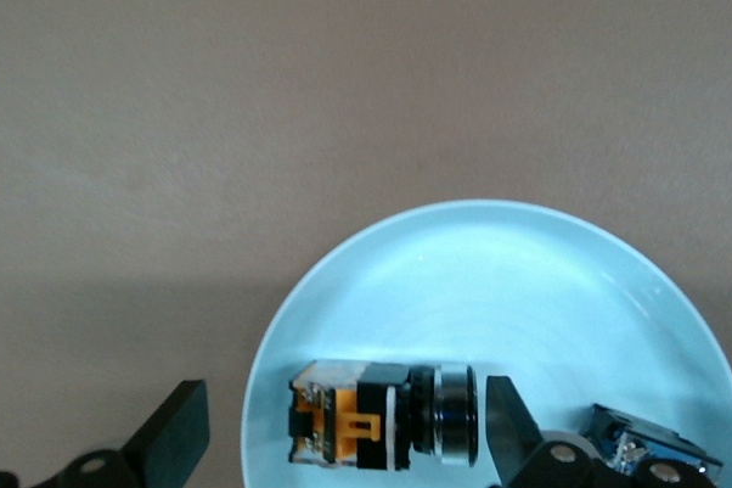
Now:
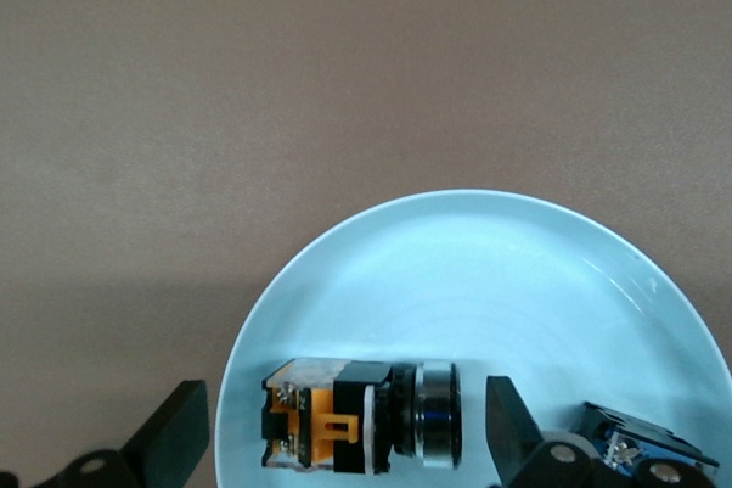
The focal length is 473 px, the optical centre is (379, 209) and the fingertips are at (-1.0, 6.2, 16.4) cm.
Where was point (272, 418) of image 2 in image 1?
[299, 416]
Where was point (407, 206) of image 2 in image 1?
[426, 215]
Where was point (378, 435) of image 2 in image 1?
[400, 433]
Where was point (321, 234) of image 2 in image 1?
[342, 242]
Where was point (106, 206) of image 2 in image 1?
[134, 212]
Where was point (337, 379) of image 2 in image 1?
[360, 380]
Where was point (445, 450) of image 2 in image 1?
[462, 449]
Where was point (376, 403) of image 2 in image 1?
[397, 403]
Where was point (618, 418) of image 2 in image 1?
[626, 419]
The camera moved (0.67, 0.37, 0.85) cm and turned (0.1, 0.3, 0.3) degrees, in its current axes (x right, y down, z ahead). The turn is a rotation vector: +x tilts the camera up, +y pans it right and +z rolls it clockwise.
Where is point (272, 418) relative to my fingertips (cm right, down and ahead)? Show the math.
Same point in image 1: (299, 416)
Lens distortion: small
With the camera's turn undone = (299, 416) rotated by (-0.1, -0.3, -0.3) degrees = (297, 418)
Shift in x = 297 - 272 = 25 px
Pixels from centre = 297 - 379 = -82 px
Depth = (focal length × move right - pixels from centre × move ahead) / shift = (473 × 0.67 - (-82) × 0.85) / 25 = (316.91 - (-69.7)) / 25 = 386.61 / 25 = 15.5 cm
Right of the camera = (x - centre x) × depth / focal length = (272 - 379) × 15.5 / 473 = -3.5 cm
Down from the camera = (y - centre y) × depth / focal length = (418 - 209) × 15.5 / 473 = 6.8 cm
Offset = (right, down, depth) - fingertips = (-3.5, 6.8, 15.5) - (-1.0, 6.2, 16.4) = (-2.5, 0.6, -0.9) cm
Between the fingers? maybe
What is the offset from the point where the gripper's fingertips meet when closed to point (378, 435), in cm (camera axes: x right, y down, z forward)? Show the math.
Same point in image 1: (400, 433)
Lens distortion: small
With the camera's turn undone = (400, 433) rotated by (-0.1, -0.3, -0.3) degrees = (399, 434)
Shift in x = 399 - 378 = 21 px
Pixels from centre = 399 - 379 = 20 px
Depth = (focal length × move right - pixels from centre × move ahead) / shift = (473 × 0.67 - 20 × 0.85) / 21 = (316.91 - 17) / 21 = 299.91 / 21 = 14.3 cm
Right of the camera = (x - centre x) × depth / focal length = (378 - 379) × 14.3 / 473 = 0.0 cm
Down from the camera = (y - centre y) × depth / focal length = (435 - 209) × 14.3 / 473 = 6.8 cm
Offset = (right, down, depth) - fingertips = (0.0, 6.8, 14.3) - (-1.0, 6.2, 16.4) = (1.0, 0.6, -2.1) cm
Between the fingers? yes
